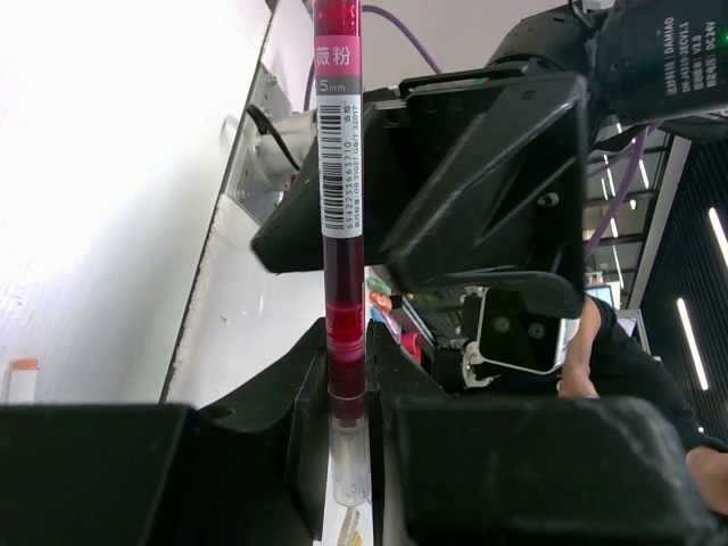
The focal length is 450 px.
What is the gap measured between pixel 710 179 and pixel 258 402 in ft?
14.227

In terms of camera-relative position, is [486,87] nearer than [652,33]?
Yes

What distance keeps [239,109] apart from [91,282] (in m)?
0.278

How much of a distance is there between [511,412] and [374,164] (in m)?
0.144

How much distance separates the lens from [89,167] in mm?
318

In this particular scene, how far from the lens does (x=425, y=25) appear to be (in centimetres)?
70.5

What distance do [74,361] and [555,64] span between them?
330 millimetres

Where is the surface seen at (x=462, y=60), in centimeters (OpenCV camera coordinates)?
(15.8, -35.7, 74.3)

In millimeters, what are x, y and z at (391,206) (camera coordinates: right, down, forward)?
(9, -26, 176)

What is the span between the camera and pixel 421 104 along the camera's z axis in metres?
0.163

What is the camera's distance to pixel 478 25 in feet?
2.277

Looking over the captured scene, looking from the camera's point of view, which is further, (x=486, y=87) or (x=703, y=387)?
(x=703, y=387)

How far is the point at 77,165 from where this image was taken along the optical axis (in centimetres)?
31.0

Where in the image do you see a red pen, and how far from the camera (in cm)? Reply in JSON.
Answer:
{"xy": [342, 171], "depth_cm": 9.4}

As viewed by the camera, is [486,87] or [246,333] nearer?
[486,87]

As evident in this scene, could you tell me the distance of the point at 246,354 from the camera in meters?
0.457

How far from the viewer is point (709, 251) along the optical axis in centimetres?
344.7

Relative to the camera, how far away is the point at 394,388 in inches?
3.41
